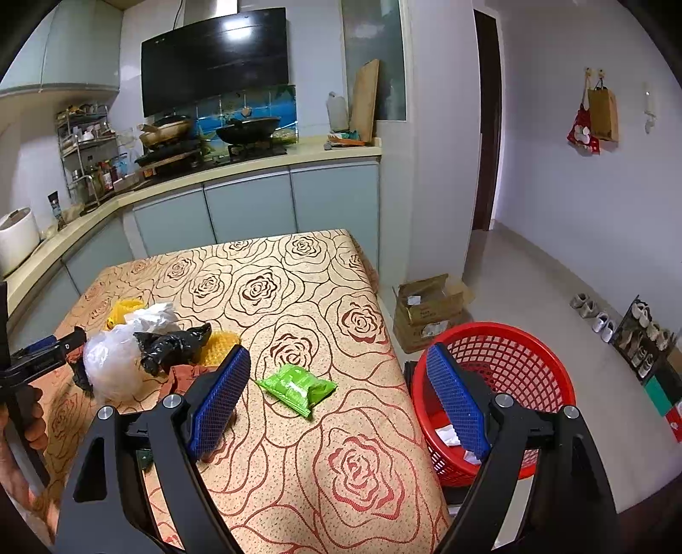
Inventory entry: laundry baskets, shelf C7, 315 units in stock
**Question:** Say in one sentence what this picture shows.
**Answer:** A gripper with two blue-padded fingers reaches over a table with a rose-patterned cloth, where a green packet and several crumpled bags lie, with a red basket beside the table and a kitchen counter behind.

**Question:** Now determine: the cardboard box at pixel x=431, y=307 or point x=435, y=451, which is farther from the camera?
**Answer:** The cardboard box at pixel x=431, y=307.

**Question:** Could you estimate how far the green packet at pixel x=299, y=388 is from the camera (centimetres)?
**Answer:** Approx. 21.9 cm.

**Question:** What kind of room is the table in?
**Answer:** A home kitchen area

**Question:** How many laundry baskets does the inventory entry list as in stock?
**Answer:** The entry lists 315 units in stock.

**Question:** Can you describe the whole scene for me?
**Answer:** A table covered with a rose-patterned cloth holds a shiny green packet and a pile of white, black and yellow bags, with a dark two-fingered gripper in the foreground. Behind it is a curved counter with pale blue cabinets, pans on the stove and a black panel above. To the right are a red plastic basket, a cardboard box on the floor, and a hallway with shoes along the wall and bags hanging from hooks.

